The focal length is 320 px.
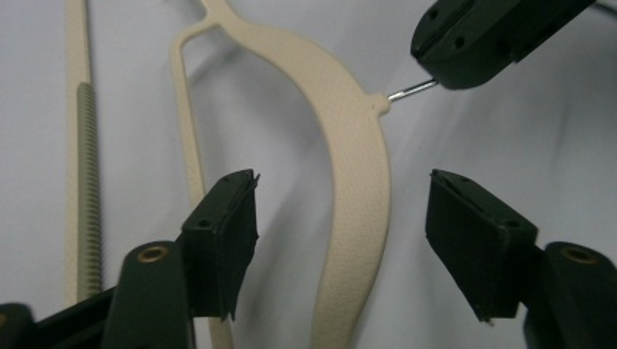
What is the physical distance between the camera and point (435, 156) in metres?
0.139

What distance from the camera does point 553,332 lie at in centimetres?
5.7

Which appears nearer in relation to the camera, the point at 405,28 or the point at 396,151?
the point at 396,151

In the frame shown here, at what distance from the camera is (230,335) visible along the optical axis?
0.096 meters

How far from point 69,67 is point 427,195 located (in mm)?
181

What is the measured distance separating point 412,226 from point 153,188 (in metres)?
0.107

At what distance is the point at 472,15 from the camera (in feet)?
0.277

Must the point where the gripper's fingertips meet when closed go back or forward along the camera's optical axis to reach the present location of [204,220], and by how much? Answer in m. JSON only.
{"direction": "back", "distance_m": 0.046}

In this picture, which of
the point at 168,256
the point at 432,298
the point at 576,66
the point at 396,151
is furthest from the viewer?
the point at 576,66

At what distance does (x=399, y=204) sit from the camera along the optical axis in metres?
0.129

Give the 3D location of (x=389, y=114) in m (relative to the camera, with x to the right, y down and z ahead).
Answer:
(0.038, -0.028, 0.148)

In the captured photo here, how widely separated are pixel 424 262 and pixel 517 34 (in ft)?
0.264

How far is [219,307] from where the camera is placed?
0.221 feet

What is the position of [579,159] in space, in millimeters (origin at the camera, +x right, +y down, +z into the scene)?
(121, -7, 139)

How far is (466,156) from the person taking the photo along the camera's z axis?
0.139 metres

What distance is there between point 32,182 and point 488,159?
0.194 metres

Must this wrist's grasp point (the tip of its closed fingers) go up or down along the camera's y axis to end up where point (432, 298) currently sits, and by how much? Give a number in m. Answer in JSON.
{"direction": "down", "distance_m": 0.038}

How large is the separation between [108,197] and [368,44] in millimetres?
143

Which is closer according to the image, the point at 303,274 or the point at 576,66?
the point at 303,274

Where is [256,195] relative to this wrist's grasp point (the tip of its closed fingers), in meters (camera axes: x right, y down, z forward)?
(-0.031, 0.001, 0.016)

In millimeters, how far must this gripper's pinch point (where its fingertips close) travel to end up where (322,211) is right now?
16

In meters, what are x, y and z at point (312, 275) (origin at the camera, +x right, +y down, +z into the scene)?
(0.001, 0.037, 0.117)

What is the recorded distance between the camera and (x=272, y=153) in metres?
0.138

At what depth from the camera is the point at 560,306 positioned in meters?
0.054

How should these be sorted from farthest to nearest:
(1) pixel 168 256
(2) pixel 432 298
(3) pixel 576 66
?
(3) pixel 576 66 > (2) pixel 432 298 > (1) pixel 168 256

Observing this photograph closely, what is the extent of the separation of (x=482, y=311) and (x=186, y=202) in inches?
4.15

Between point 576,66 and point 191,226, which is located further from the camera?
point 576,66
